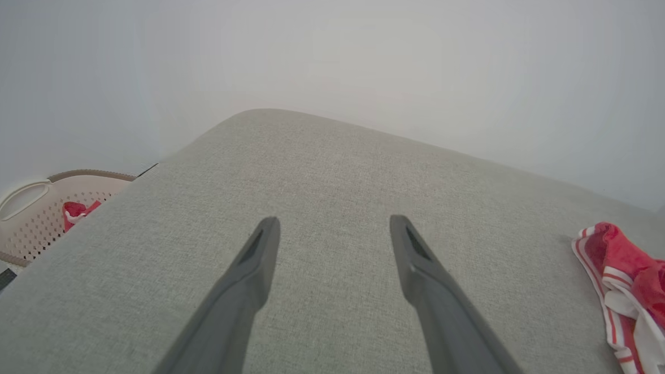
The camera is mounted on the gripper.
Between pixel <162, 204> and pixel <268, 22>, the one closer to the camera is pixel <162, 204>.
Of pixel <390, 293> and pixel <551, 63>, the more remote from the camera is pixel <551, 63>.
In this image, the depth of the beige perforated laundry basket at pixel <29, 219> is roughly 50.4cm.
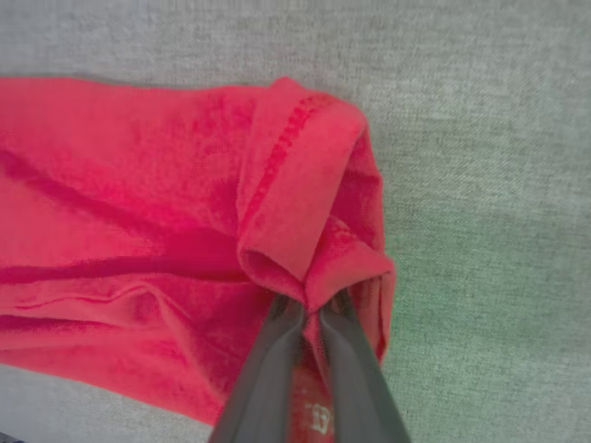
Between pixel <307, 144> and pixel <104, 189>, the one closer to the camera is pixel <307, 144>.
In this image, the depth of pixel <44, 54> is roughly 11.0cm.
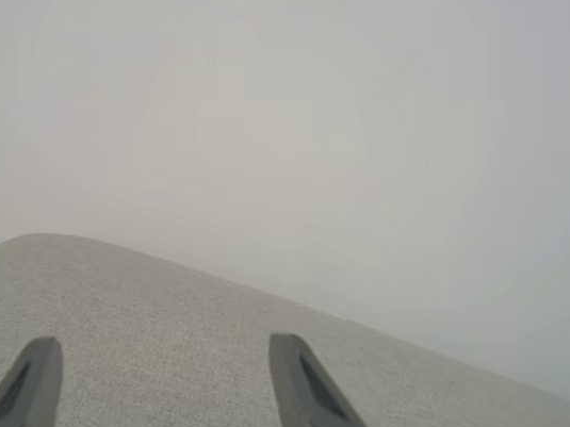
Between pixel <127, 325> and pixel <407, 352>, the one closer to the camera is pixel <127, 325>.
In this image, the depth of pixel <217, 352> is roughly 39.7cm.
